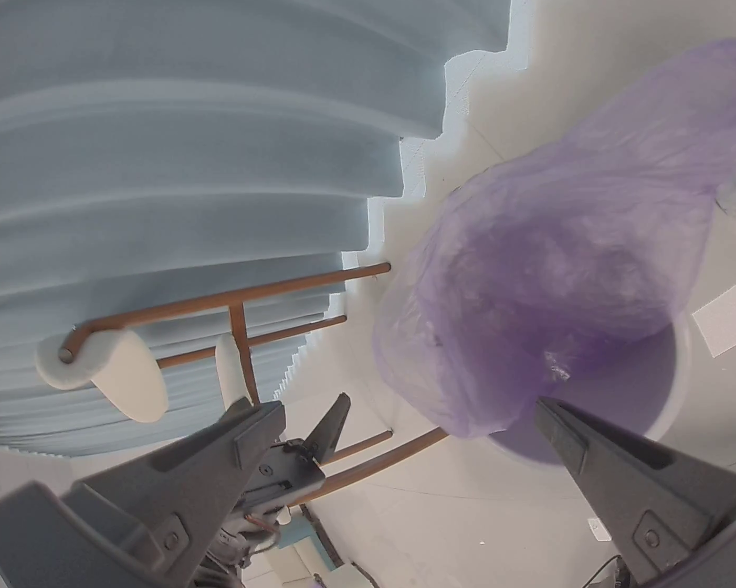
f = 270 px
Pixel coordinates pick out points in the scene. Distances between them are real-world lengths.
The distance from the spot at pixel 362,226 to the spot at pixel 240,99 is 0.46 m.
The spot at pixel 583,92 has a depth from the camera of 0.25 m.
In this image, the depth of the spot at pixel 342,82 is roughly 0.32 m.
